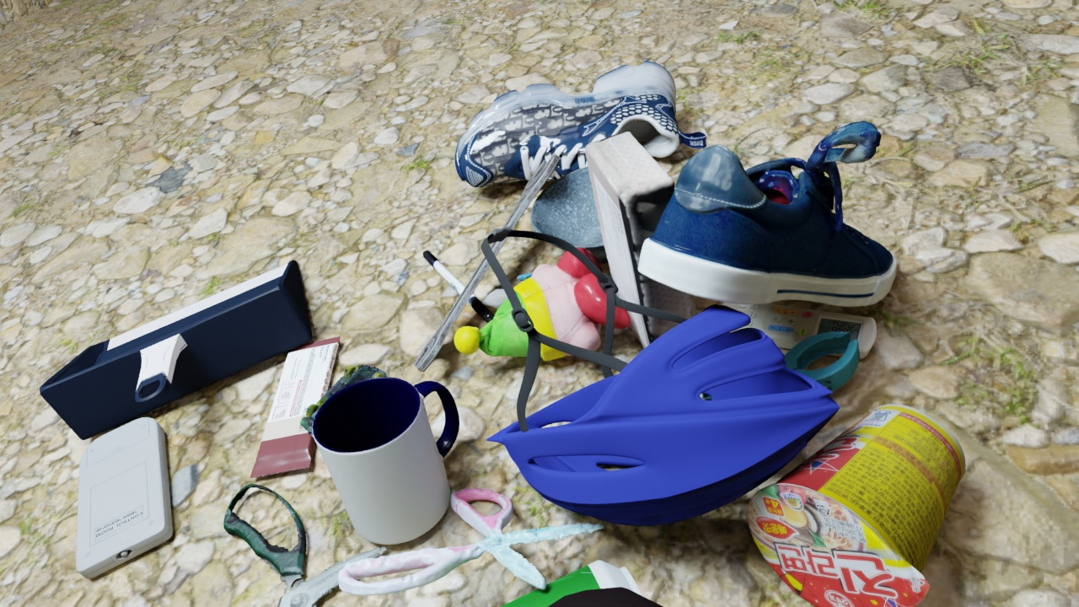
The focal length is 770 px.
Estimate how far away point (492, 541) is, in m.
0.498
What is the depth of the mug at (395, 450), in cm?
58.2
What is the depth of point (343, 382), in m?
0.671
